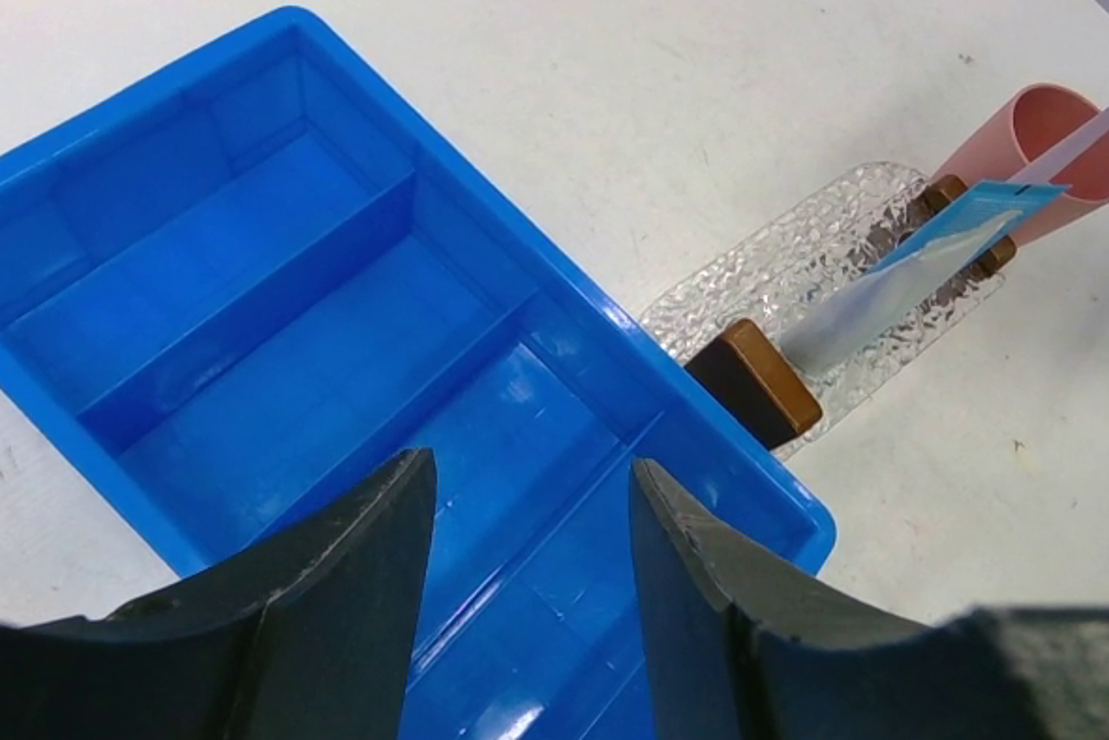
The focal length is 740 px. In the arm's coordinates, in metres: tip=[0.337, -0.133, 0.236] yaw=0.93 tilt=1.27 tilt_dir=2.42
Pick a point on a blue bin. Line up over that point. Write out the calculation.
Blue bin: pixel (201, 220)
Where the gripper would land: (437, 587)
Offset right in the picture ≈ -0.134 m
Offset up in the picture ≈ 0.177 m
Picture right, in the arm's axes = (cos(yaw), sin(yaw)) = (cos(0.93), sin(0.93)) = (0.598, 0.802)
Picture up, in the arm's axes = (-sin(yaw), cos(yaw)) = (-0.802, 0.598)
Move = offset right * picture right + offset up * picture up = -0.134 * (0.598, 0.802) + 0.177 * (-0.802, 0.598) = (-0.222, -0.002) m
New position = tip + move = (0.337, -0.133) + (-0.222, -0.002) = (0.115, -0.135) m
Distance to move = sqrt((-0.222)^2 + (-0.002)^2) = 0.222 m
Lined up before moving (within 0.02 m)? 0.222 >= 0.02, so no
